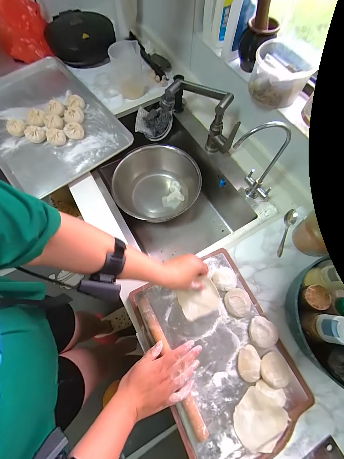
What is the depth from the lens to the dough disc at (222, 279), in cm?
50.4
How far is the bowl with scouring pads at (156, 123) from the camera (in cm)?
75.6
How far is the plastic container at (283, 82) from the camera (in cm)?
51.3
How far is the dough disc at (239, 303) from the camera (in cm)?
48.5
